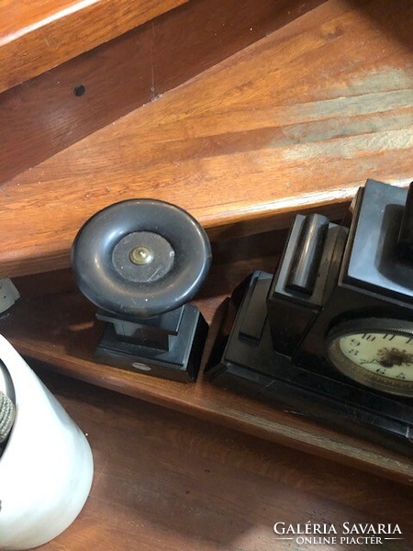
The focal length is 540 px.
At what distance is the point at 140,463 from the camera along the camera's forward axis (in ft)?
3.00

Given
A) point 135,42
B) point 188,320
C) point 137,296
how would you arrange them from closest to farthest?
1. point 137,296
2. point 135,42
3. point 188,320

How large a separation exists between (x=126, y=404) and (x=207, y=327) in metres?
0.24

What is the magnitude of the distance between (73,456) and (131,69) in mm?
544

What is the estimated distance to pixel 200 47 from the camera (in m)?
0.74

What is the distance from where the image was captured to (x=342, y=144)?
2.40ft

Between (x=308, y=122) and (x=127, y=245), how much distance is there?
0.33m

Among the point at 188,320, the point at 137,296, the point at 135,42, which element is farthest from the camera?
the point at 188,320

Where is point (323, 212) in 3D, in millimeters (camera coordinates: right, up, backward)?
(155, 83, -712)

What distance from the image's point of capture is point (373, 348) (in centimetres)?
60

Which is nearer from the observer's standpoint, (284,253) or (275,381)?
(284,253)

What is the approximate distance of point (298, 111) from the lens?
750 mm

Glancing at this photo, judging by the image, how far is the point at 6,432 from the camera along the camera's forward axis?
576 millimetres

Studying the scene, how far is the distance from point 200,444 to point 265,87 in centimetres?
59

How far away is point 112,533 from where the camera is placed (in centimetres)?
86

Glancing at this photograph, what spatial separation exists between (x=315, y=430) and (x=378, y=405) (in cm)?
11

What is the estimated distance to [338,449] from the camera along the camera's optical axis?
78 cm

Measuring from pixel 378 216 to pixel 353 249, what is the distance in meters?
0.04

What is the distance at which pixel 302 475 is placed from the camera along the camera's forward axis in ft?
2.99

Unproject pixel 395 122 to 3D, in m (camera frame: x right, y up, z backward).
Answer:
(0.26, 0.21, -0.75)

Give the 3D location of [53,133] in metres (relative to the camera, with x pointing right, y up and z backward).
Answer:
(-0.20, 0.18, -0.69)

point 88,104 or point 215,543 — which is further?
point 215,543
